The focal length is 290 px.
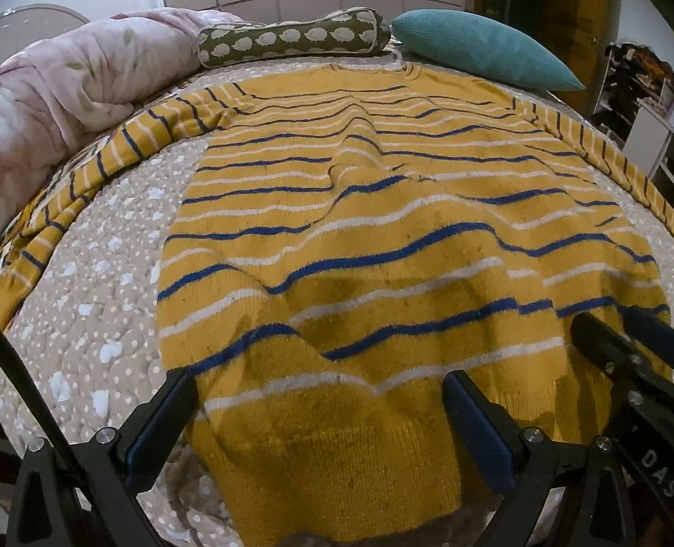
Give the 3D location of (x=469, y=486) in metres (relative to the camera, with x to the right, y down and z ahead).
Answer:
(0.052, 0.080, 0.080)

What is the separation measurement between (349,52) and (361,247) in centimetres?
54.5

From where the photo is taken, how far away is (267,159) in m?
0.21

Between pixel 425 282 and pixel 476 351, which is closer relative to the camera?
pixel 476 351

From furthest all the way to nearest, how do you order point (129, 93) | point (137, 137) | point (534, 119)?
point (129, 93), point (534, 119), point (137, 137)

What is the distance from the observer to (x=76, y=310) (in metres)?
0.12

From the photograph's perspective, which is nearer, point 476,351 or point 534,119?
point 476,351

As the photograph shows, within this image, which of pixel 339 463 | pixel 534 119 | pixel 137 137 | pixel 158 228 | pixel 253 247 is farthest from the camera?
pixel 534 119

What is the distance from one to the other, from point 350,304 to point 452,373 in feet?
0.17

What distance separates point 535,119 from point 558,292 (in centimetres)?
28.6

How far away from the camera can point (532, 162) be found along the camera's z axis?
0.20 m

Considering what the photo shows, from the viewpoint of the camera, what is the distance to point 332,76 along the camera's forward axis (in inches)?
13.81

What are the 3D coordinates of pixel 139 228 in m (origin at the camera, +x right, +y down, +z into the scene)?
(-0.144, -0.035, 0.176)

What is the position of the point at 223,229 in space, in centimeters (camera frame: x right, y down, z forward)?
(-6.6, -2.7, 16.1)

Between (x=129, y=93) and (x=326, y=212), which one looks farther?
(x=129, y=93)

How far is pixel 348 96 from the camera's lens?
280 mm

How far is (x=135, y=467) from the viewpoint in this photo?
50mm

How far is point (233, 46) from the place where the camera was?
446 millimetres

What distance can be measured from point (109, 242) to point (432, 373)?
226 mm

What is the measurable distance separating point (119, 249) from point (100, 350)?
84 millimetres

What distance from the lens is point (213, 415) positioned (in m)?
0.09

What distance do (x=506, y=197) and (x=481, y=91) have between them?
1.039 ft

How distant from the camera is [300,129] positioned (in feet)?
0.79
